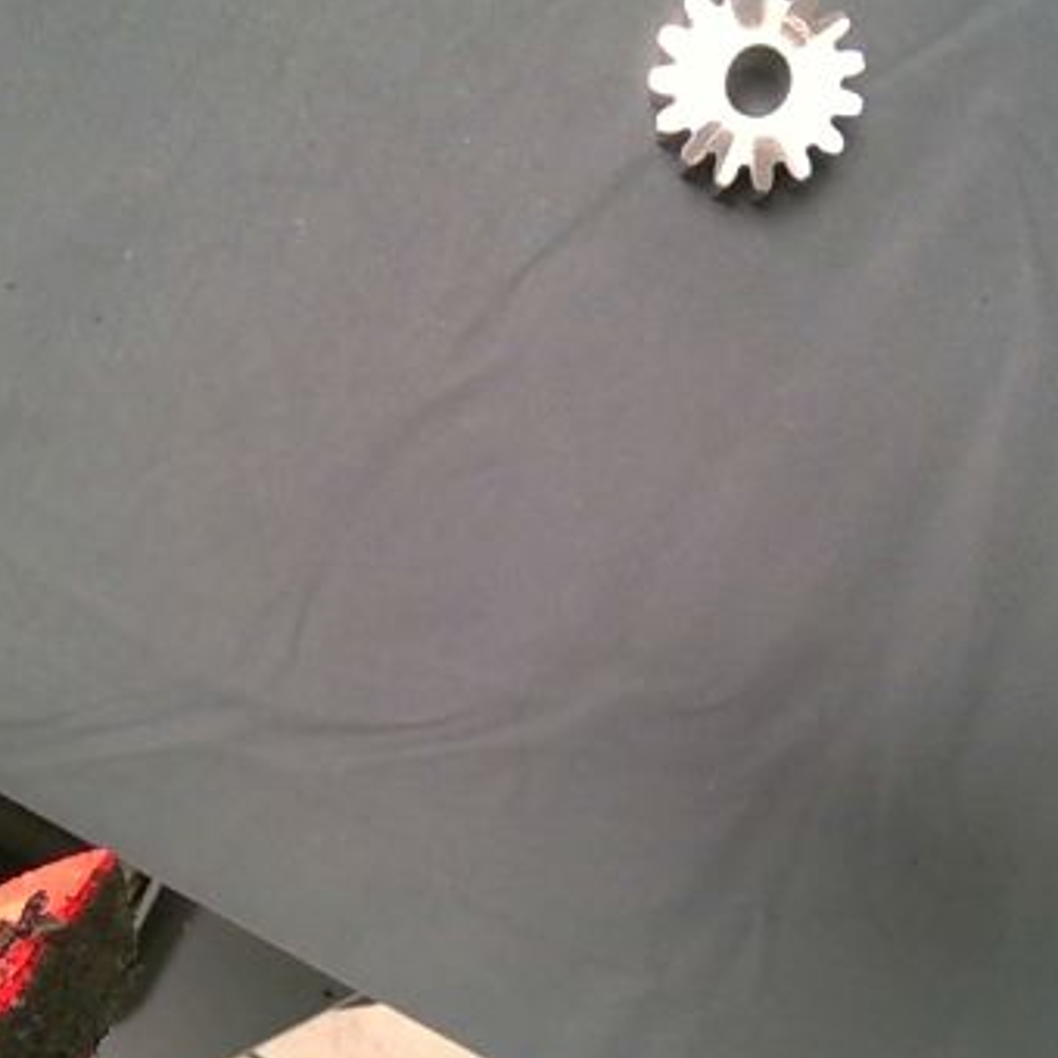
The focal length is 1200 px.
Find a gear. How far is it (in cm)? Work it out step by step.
Position in the image: (751, 76)
Opposite edges: (682, 138), (838, 13)
Size in the image = sqrt((838 - 682)**2 + (138 - 13)**2) = 200 px
Actual size ~ 4.7 cm
Distance = focal length * actual size / size in the image = 1200 * 4.7 / 200 = 28.2 cm
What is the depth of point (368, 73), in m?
0.32
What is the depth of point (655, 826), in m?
0.36
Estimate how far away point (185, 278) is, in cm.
32.9
